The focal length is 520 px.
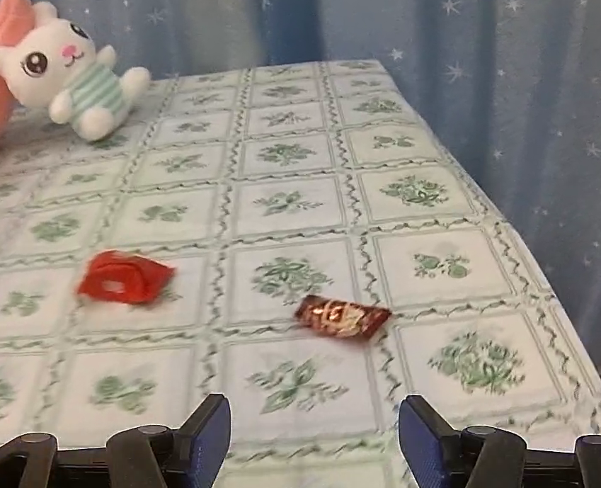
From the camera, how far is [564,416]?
0.785 feet

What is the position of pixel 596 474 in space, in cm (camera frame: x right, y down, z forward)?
(4.7, 3.6, 6.8)

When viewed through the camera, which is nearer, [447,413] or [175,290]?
[447,413]

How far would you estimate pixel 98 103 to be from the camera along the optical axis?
538 millimetres

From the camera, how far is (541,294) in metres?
0.31

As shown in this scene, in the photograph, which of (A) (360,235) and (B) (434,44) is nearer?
(A) (360,235)

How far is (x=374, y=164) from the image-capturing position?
1.490 ft

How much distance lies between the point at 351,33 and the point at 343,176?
0.39 metres

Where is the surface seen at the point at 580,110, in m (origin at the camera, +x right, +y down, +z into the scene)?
(0.417, -0.207, 0.699)

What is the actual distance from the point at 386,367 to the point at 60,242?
28.0 cm

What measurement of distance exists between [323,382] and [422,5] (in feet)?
2.00

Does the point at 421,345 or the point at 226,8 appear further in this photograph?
the point at 226,8

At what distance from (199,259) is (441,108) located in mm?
568

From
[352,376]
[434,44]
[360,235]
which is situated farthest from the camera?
[434,44]

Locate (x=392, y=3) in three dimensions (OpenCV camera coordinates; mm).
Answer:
(128, -344, 691)

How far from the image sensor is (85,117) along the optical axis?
52.8cm

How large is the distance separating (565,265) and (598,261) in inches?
2.46

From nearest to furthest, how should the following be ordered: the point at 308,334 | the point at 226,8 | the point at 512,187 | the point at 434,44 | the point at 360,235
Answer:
the point at 308,334
the point at 360,235
the point at 226,8
the point at 434,44
the point at 512,187

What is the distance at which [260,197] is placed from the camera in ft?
1.40

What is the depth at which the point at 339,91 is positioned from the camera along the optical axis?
608 millimetres

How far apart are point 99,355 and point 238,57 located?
524 millimetres

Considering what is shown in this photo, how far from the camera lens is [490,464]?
0.256ft

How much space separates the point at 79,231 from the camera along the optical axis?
40.9 cm
